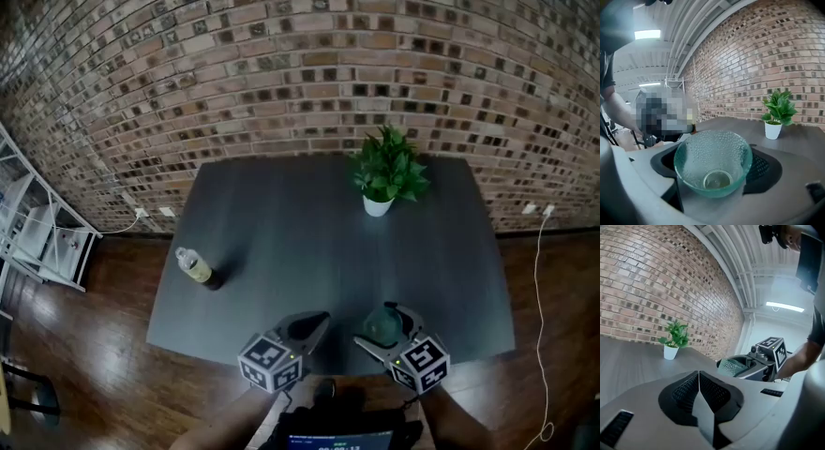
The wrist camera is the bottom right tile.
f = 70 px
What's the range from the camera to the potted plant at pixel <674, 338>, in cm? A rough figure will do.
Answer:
41 centimetres
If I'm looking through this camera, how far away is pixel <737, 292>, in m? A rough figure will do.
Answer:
1.86 metres
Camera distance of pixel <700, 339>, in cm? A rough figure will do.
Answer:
107 centimetres
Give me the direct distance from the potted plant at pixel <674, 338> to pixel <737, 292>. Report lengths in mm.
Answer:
2212 millimetres
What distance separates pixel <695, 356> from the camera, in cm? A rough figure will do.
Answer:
68 centimetres
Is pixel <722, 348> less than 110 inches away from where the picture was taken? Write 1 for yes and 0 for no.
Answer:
1
